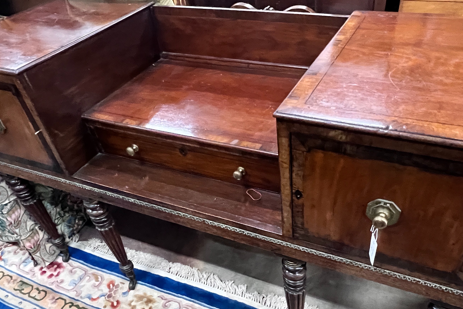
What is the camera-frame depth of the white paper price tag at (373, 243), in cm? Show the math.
Edges: (375, 226), (371, 265)
Actual size across the view ≈ 8.0 cm
Size in pixels = sqrt((375 - 371)^2 + (265 - 226)^2) = 39 px
Focal length ≈ 370 px
Distance = focal length * actual size / size in pixels = 370 * 8.0 / 39 = 75.9 cm
